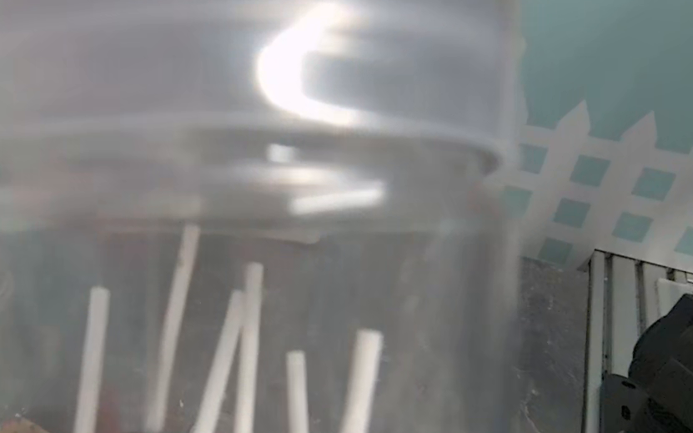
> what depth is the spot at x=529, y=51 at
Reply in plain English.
The spot at x=529, y=51 appears at a camera distance of 67.7 cm.
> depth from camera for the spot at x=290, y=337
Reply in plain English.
The image puts the spot at x=290, y=337 at a depth of 6.0 cm.
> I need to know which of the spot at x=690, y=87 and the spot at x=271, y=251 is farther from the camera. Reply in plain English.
As for the spot at x=690, y=87 and the spot at x=271, y=251, the farther away is the spot at x=690, y=87.
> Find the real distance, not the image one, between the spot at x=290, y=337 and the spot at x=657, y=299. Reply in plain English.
The 3D distance between the spot at x=290, y=337 and the spot at x=657, y=299 comes to 68.8 cm.
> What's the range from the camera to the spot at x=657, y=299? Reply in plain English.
The image puts the spot at x=657, y=299 at a depth of 66.7 cm.
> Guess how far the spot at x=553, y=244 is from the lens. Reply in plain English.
The image puts the spot at x=553, y=244 at a depth of 74.6 cm.
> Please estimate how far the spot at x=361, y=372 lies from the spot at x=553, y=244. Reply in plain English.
Straight-line distance, the spot at x=361, y=372 to the spot at x=553, y=244: 72.4 cm.
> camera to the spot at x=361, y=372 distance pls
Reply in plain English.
Relative to the camera, the spot at x=361, y=372 sits at a depth of 6.0 cm.
